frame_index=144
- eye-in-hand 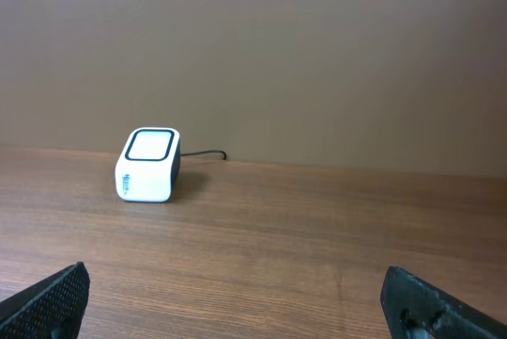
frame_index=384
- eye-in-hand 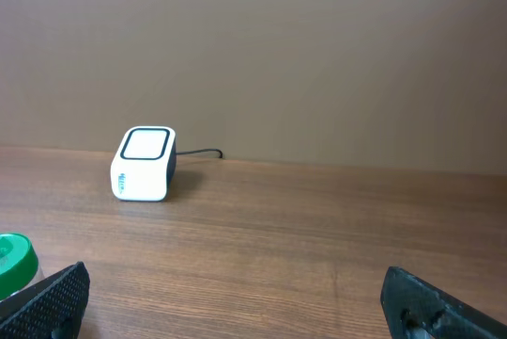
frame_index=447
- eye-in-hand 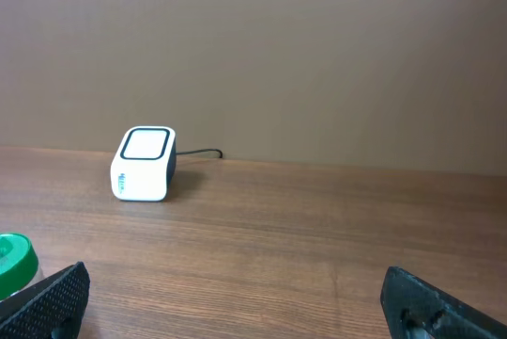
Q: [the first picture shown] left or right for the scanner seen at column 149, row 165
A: Left.
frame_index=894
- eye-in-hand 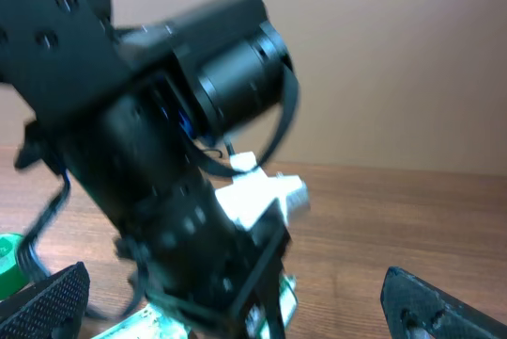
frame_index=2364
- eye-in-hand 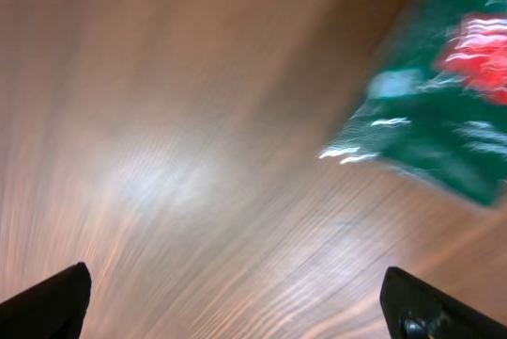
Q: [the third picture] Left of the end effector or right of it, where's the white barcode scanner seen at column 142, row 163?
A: Left.
